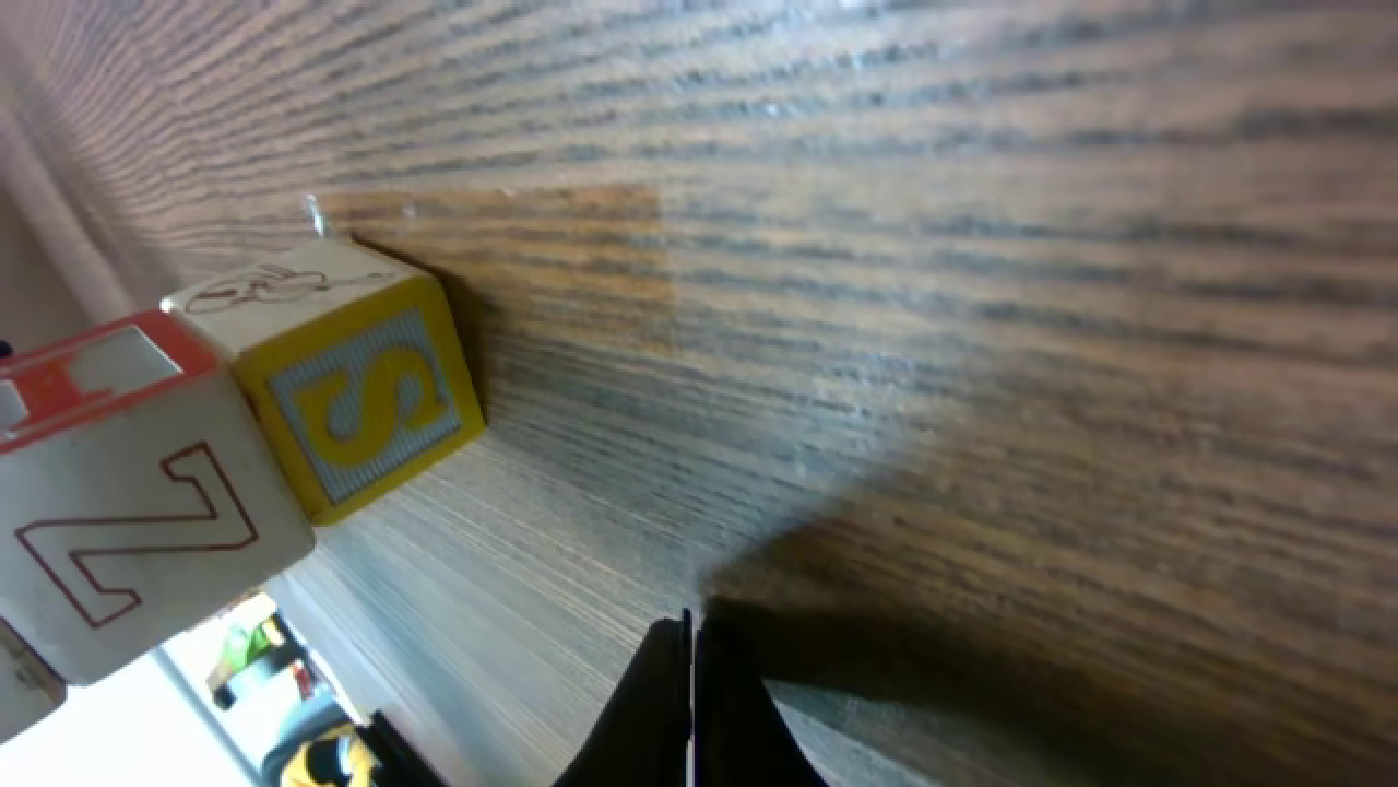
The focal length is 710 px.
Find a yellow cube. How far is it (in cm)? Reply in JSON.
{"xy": [328, 326], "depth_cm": 9.3}
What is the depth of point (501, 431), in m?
0.11
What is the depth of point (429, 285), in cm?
10.1
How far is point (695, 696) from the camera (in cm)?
8.4
